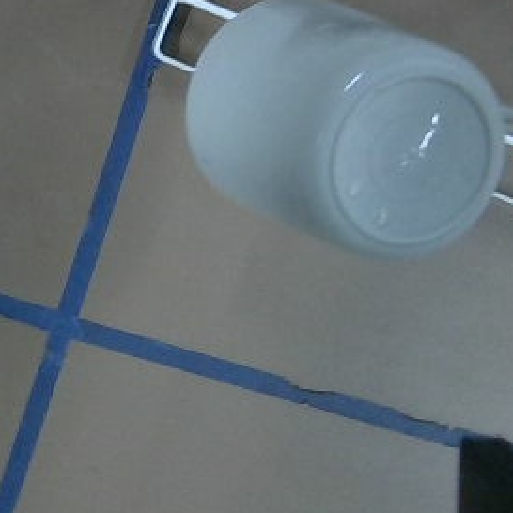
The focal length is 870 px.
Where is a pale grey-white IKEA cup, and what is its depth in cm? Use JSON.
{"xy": [341, 126], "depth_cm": 21.6}
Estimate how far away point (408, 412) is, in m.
0.396
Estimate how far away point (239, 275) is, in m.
0.383
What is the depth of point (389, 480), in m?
0.399
